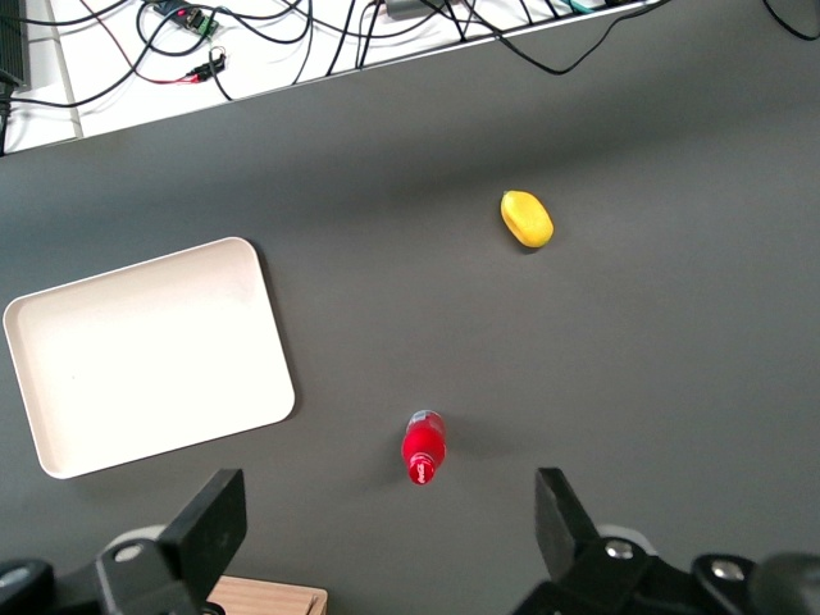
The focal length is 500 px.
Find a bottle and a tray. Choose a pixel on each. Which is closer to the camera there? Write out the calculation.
Bottle: at (426, 438), depth: about 56.2 cm
Tray: at (151, 358), depth: about 68.5 cm
Comparison: 56.2 < 68.5
Closer: bottle
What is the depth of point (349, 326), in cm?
68.4
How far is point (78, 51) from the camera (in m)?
0.706
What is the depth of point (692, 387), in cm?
67.6
